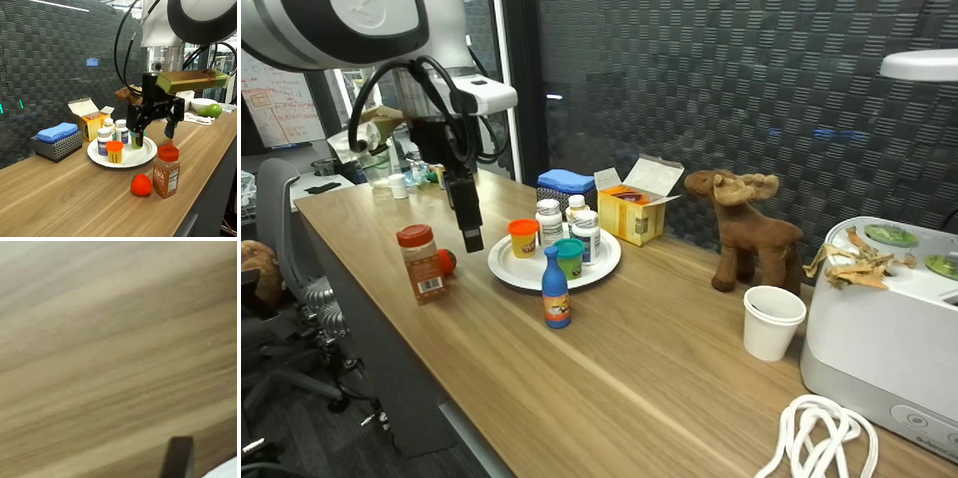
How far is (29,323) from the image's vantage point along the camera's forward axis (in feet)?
0.822

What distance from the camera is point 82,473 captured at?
0.883 ft

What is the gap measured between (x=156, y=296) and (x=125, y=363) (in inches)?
1.40

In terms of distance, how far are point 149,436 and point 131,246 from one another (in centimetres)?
9.3

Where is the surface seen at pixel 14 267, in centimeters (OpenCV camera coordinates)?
(-4.4, -4.1, 24.4)

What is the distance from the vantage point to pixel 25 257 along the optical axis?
0.242 meters

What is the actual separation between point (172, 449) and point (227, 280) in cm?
10.8

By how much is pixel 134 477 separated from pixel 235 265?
12.0 centimetres

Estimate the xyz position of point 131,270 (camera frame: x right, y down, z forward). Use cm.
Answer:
(0.6, -4.0, 23.3)

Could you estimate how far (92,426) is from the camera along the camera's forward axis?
0.260 meters

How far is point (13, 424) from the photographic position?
26.8cm

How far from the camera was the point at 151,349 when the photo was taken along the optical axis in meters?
0.243

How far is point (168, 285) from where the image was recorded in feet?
0.761

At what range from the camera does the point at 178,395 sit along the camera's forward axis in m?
0.247

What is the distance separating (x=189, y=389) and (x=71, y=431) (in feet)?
0.209

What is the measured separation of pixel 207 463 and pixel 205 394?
3.8 cm

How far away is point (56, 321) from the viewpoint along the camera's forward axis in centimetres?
24.8

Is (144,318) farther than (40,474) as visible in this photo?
No

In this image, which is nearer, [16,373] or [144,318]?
[144,318]

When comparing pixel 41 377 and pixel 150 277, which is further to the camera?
pixel 41 377

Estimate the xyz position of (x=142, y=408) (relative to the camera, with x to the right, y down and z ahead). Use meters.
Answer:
(0.012, 0.024, 0.252)
